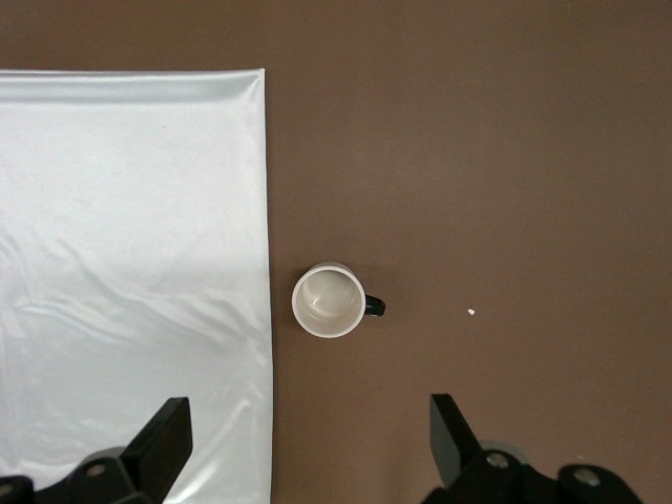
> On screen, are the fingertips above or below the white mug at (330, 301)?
The fingertips appear below the white mug at (330, 301) in the photo.
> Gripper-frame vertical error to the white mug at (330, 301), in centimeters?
The up/down offset of the white mug at (330, 301) from the tool axis, in the gripper's own frame, is 6 centimetres down.
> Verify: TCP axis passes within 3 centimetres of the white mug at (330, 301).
No.
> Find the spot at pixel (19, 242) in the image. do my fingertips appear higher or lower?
In the image, the fingertips appear lower than the spot at pixel (19, 242).
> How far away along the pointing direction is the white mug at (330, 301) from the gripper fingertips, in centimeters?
The forward distance from the fingertips along the tool axis to the white mug at (330, 301) is 44 centimetres.
